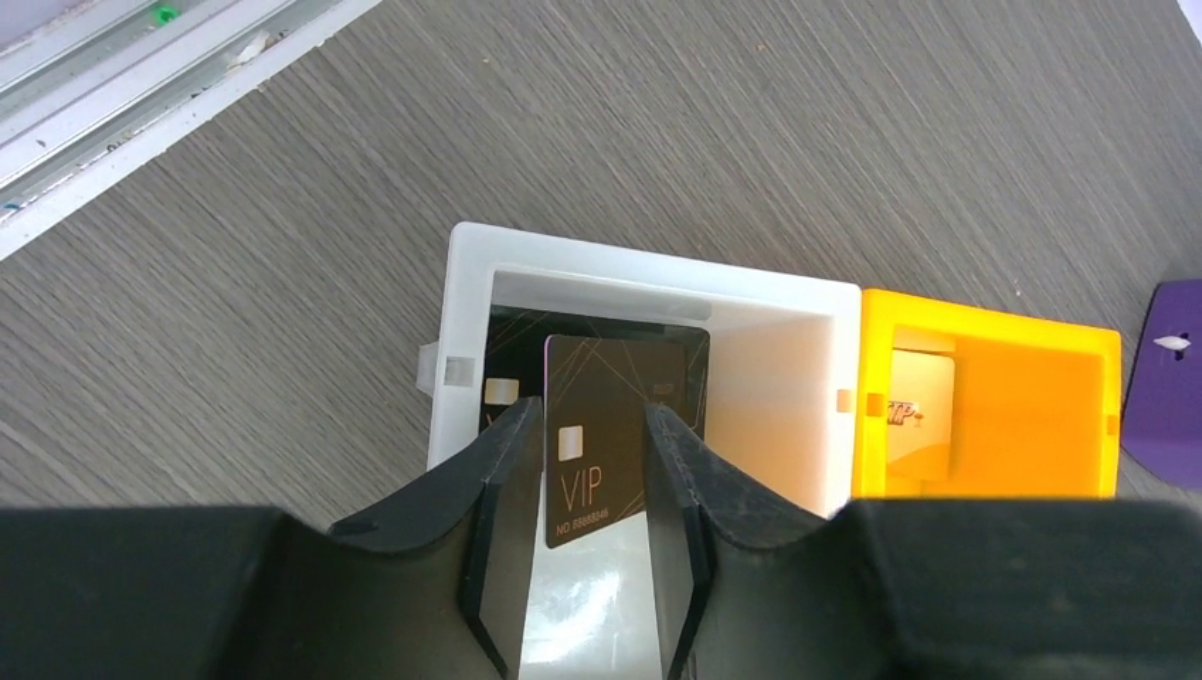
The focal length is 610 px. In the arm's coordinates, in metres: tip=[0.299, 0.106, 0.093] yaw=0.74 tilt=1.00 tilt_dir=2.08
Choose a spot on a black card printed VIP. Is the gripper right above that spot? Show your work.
Black card printed VIP: at (519, 326)
Spot straight below the gripper: (571, 415)
Offset right in the image ≈ -0.008 m
Offset up in the image ≈ 0.026 m
Image right, in the arm's axes = (cos(yaw), sin(yaw)) = (cos(0.74), sin(0.74)) = (0.738, 0.674)
Image up, in the arm's axes = (-sin(yaw), cos(yaw)) = (-0.674, 0.738)
Move = offset right × image right + offset up × image up = -0.008 × (0.738, 0.674) + 0.026 × (-0.674, 0.738) = (-0.023, 0.014) m
New position = tip + move = (0.299, 0.106) + (-0.023, 0.014) = (0.276, 0.120) m
Distance to move = √((-0.023)² + 0.014²) = 0.027 m
Lined up (within 0.02 m)? 0.027 ≥ 0.02, so no
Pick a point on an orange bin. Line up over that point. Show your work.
Orange bin: at (1028, 374)
Spot straight below the gripper: (571, 415)
Offset right in the image ≈ 0.191 m
Offset up in the image ≈ 0.013 m
Image right, in the arm's axes = (cos(yaw), sin(yaw)) = (cos(0.74), sin(0.74)) = (0.738, 0.674)
Image up, in the arm's axes = (-sin(yaw), cos(yaw)) = (-0.674, 0.738)
Move = offset right × image right + offset up × image up = 0.191 × (0.738, 0.674) + 0.013 × (-0.674, 0.738) = (0.132, 0.138) m
New position = tip + move = (0.299, 0.106) + (0.132, 0.138) = (0.431, 0.244) m
Distance to move = √(0.132² + 0.138²) = 0.191 m
Lined up before moving (within 0.02 m)? 0.191 ≥ 0.02, so no
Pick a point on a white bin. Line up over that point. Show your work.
White bin: at (778, 319)
Spot straight below the gripper: (571, 415)
Offset right in the image ≈ 0.068 m
Offset up in the image ≈ 0.029 m
Image right, in the arm's axes = (cos(yaw), sin(yaw)) = (cos(0.74), sin(0.74)) = (0.738, 0.674)
Image up, in the arm's axes = (-sin(yaw), cos(yaw)) = (-0.674, 0.738)
Move = offset right × image right + offset up × image up = 0.068 × (0.738, 0.674) + 0.029 × (-0.674, 0.738) = (0.031, 0.067) m
New position = tip + move = (0.299, 0.106) + (0.031, 0.067) = (0.330, 0.173) m
Distance to move = √(0.031² + 0.067²) = 0.074 m
Lined up before moving (within 0.02 m)? 0.074 ≥ 0.02, so no
